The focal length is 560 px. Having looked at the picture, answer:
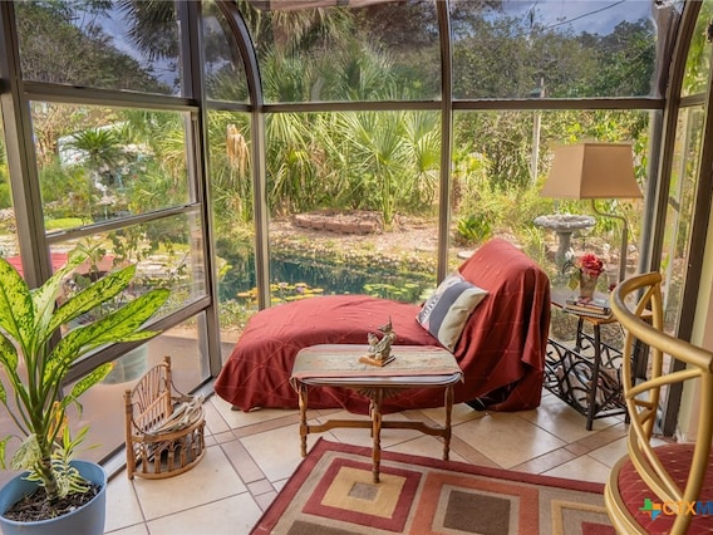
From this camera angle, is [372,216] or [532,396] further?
[372,216]

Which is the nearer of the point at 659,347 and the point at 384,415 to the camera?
the point at 659,347

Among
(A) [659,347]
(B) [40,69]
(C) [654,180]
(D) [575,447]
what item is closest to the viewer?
(A) [659,347]

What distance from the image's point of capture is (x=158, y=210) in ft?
10.1

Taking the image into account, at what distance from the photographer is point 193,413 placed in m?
2.75

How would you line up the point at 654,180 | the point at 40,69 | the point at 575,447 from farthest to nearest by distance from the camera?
the point at 654,180 → the point at 575,447 → the point at 40,69

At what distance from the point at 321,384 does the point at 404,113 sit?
7.00 feet

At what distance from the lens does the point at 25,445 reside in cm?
181

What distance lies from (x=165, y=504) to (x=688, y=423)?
100 inches

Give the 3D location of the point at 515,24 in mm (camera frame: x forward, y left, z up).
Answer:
(3543, -999, 1530)

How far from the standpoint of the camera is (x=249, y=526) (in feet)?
7.64

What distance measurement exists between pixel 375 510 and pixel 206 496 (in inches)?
30.4

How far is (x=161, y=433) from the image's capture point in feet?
8.44

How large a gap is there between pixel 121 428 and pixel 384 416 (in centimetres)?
145

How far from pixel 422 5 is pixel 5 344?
3069 millimetres

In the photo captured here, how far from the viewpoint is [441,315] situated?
3.29 meters

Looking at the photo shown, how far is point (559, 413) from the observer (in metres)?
3.29

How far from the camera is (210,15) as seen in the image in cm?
344

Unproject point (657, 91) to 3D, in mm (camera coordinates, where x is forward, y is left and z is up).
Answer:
(3502, -1861, 1092)

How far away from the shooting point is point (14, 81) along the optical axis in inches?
81.9

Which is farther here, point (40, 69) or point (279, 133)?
point (279, 133)

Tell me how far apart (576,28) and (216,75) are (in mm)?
2270

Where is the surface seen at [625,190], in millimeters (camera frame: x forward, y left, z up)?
(2975, -1417, 407)
